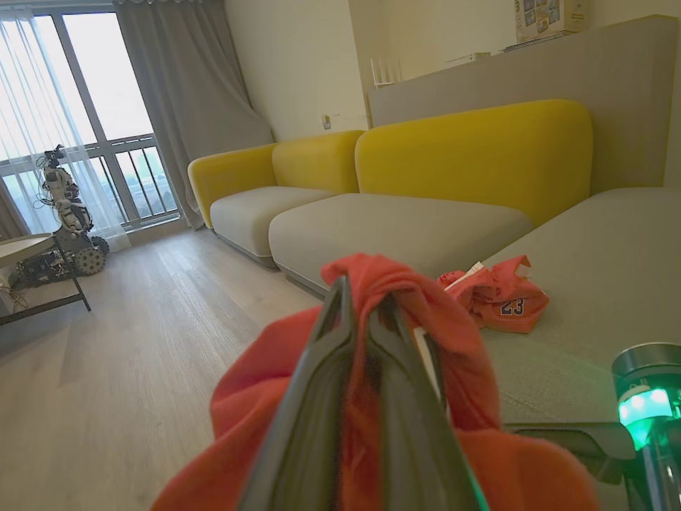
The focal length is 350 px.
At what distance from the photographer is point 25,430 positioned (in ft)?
3.903

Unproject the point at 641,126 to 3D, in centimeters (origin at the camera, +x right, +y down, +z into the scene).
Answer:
(102.0, -43.8, 105.8)

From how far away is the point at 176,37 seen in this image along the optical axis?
127.81 inches

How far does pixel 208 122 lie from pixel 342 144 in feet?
6.556

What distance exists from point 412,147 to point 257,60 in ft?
8.142

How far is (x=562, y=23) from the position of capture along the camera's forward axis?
4.093ft

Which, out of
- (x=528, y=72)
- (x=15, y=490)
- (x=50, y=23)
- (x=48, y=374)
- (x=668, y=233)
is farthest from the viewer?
(x=50, y=23)

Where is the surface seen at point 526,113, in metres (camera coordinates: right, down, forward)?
(0.643, -0.497, 1.137)

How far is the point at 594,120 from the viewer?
3.820ft

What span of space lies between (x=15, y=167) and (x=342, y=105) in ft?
9.117

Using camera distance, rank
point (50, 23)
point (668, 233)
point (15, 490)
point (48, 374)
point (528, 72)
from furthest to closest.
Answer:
point (50, 23) → point (48, 374) → point (528, 72) → point (15, 490) → point (668, 233)

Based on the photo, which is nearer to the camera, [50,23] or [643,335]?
[643,335]

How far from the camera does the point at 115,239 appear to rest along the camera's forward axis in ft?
11.135

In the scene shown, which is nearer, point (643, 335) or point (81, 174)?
point (643, 335)

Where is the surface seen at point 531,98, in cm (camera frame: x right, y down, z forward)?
(78.2, -64.7, 133.4)

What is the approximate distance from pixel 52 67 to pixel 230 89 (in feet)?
4.763

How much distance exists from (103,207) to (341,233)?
9.968 ft

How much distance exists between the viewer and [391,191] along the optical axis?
1.798 meters

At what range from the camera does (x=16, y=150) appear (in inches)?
115.80

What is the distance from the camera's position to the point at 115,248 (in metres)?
3.398

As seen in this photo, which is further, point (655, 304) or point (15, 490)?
point (15, 490)

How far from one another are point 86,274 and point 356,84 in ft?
8.299

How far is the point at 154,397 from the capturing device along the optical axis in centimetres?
120.6
